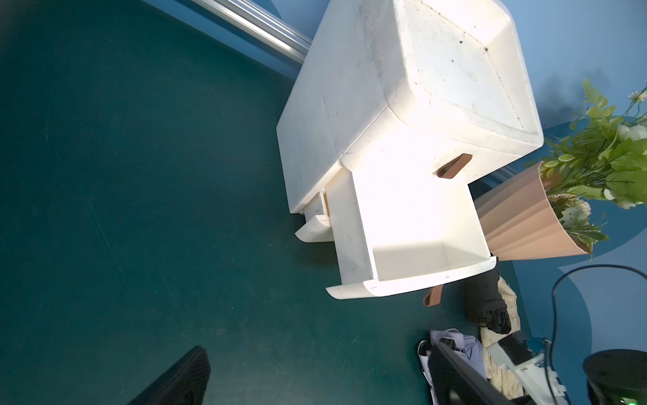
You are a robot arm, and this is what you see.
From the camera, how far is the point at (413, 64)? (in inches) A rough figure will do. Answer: ~7 inches
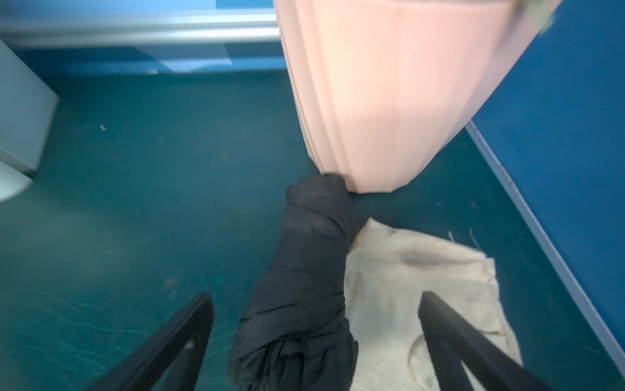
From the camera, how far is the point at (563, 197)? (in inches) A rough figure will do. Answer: ~9 inches
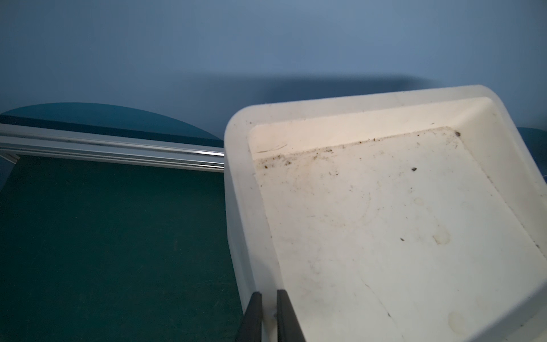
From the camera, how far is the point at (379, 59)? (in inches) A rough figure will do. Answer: ~9 inches
